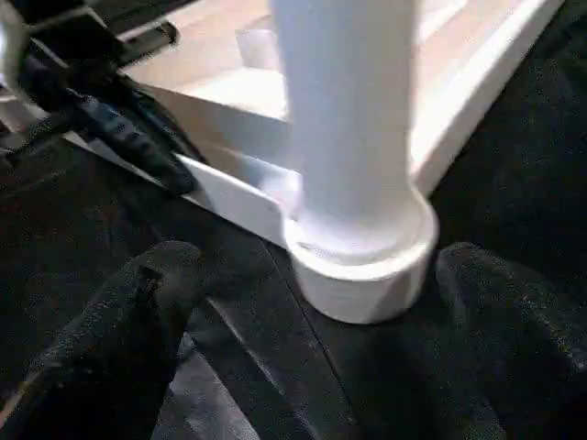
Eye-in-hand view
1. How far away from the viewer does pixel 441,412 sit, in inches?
5.5
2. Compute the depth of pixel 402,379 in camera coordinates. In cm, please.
15.2
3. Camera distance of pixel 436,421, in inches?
5.5
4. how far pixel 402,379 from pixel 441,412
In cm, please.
1.8
